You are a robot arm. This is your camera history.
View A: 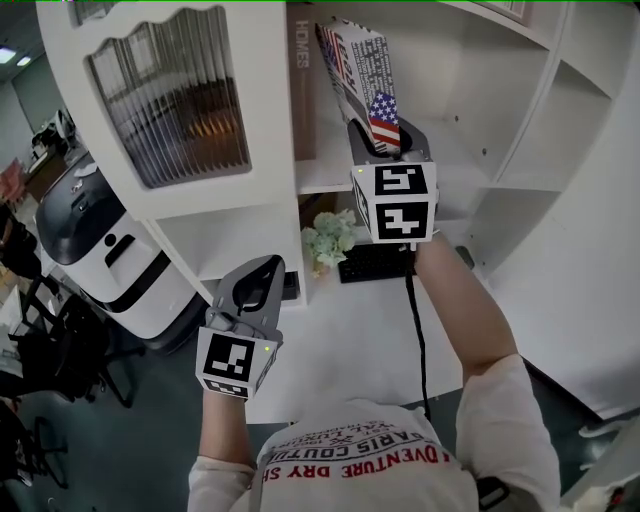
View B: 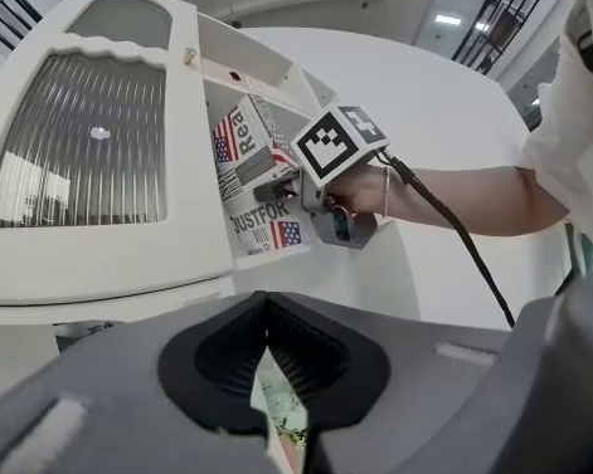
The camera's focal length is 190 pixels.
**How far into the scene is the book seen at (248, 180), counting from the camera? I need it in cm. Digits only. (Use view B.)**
31.3

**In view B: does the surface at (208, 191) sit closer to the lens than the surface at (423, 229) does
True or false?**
true

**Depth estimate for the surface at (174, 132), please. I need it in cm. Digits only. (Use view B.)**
16.7

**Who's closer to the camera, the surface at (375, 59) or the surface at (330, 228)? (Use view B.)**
surface at (330, 228)

